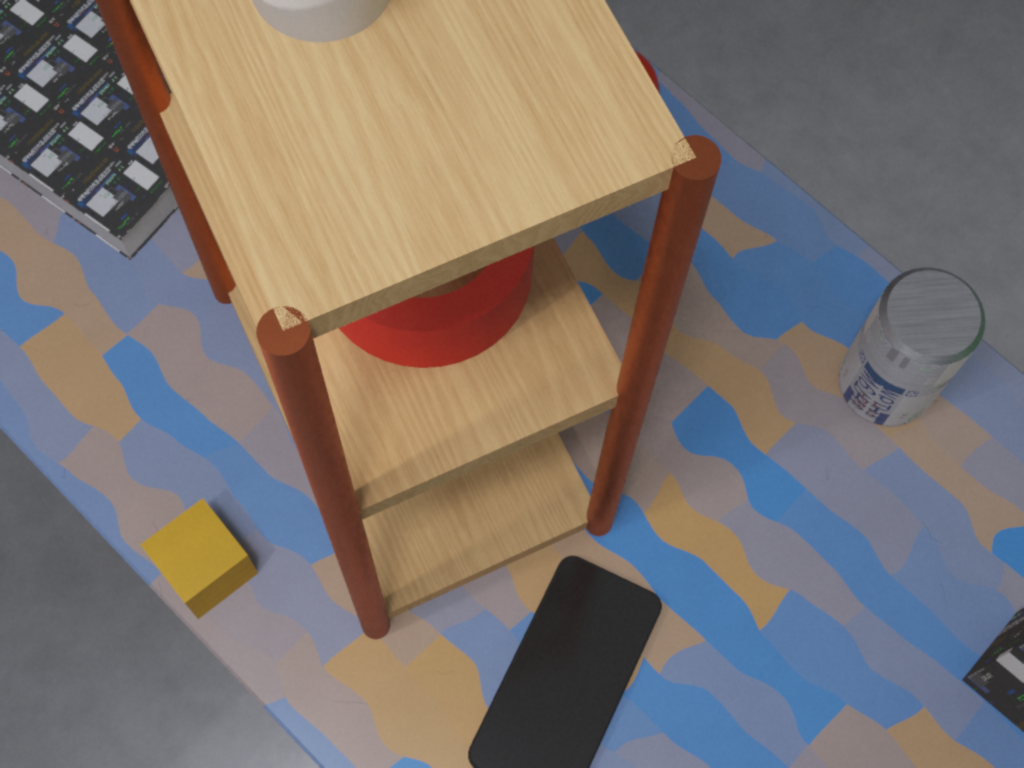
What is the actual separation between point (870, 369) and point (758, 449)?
0.324 ft

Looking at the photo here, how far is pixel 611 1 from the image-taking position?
2233 millimetres

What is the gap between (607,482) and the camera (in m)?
0.897

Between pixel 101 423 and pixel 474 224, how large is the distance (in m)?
0.564

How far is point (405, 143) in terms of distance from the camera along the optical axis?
21.69 inches

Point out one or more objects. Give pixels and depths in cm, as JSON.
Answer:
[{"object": "cube", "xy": [200, 558], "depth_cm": 94.9}]

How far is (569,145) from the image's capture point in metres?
0.552

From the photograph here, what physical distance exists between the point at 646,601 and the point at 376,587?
0.668 feet

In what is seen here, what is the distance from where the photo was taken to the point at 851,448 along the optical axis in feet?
3.392

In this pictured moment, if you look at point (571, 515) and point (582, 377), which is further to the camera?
point (571, 515)

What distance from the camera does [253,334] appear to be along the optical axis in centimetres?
103.7

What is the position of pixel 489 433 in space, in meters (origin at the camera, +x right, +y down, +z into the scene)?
(-0.011, 0.025, 0.763)

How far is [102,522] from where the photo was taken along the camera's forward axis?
39.59 inches

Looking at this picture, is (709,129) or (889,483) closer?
(889,483)

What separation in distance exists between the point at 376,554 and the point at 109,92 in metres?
0.388

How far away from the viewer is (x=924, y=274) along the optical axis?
0.946 metres

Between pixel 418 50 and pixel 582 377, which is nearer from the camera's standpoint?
pixel 418 50

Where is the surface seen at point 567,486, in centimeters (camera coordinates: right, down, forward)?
(3.7, 6.8, 100.3)
